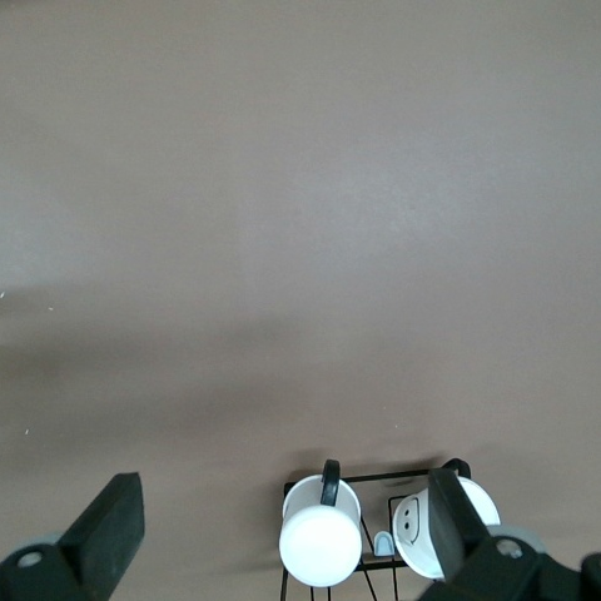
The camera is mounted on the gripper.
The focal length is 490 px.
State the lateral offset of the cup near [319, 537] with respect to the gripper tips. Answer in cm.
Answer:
right by 1.5 centimetres
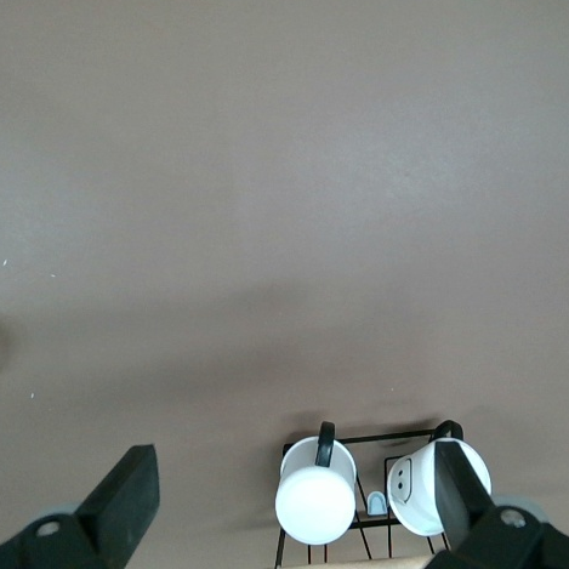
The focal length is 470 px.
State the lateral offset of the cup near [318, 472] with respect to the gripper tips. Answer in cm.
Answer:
right by 0.3 centimetres
